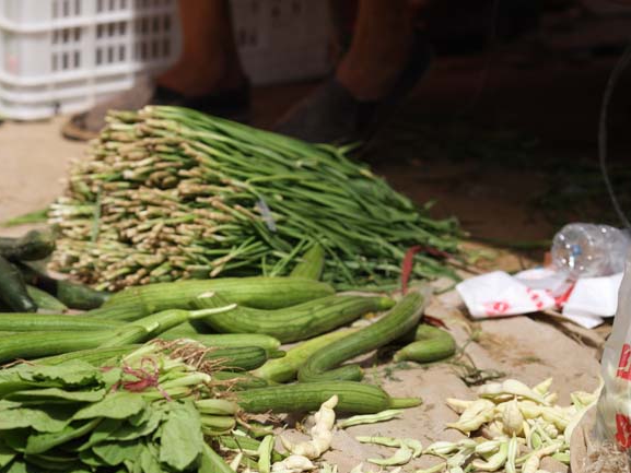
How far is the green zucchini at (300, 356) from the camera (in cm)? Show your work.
Endpoints: (263, 381), (350, 328)
True size ~ 36.4 cm
Size in the image = sqrt((350 - 263)**2 + (381 - 328)**2) = 102 px
Focal length ~ 1200 px
Depth = focal length * true size / size in the image = 1200 * 36.4 / 102 = 428.2 cm
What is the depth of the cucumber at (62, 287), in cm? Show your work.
Endpoints: (17, 265), (106, 301)
True size ~ 39.0 cm
Size in the image = sqrt((106 - 17)**2 + (301 - 265)**2) = 96 px
Depth = focal length * true size / size in the image = 1200 * 39.0 / 96 = 487.5 cm
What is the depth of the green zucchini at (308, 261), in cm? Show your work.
Endpoints: (314, 244), (314, 280)
True size ~ 14.8 cm
Size in the image = 280 - 244 = 36 px
Depth = focal length * true size / size in the image = 1200 * 14.8 / 36 = 493.3 cm
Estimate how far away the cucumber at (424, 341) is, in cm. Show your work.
Endpoints: (397, 350), (455, 353)
True size ~ 22.4 cm
Size in the image = sqrt((455 - 397)**2 + (353 - 350)**2) = 58 px
Depth = focal length * true size / size in the image = 1200 * 22.4 / 58 = 463.4 cm
